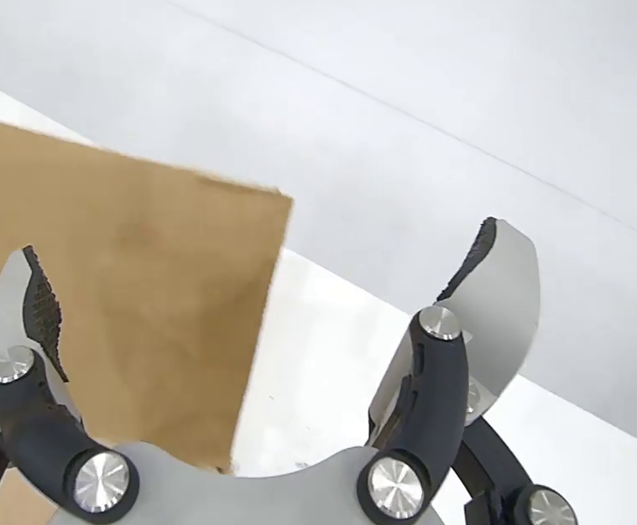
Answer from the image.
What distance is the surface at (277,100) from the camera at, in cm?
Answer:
Roughly 108.6 centimeters.
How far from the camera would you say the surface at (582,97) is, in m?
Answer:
Roughly 1.310 meters.
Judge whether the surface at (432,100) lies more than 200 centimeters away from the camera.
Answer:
Nope.
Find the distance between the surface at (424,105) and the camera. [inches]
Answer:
Roughly 46.6 inches.
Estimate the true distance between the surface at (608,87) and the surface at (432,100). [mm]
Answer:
Roughly 655 millimeters.
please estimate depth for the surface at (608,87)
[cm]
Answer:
Roughly 133.8 centimeters.
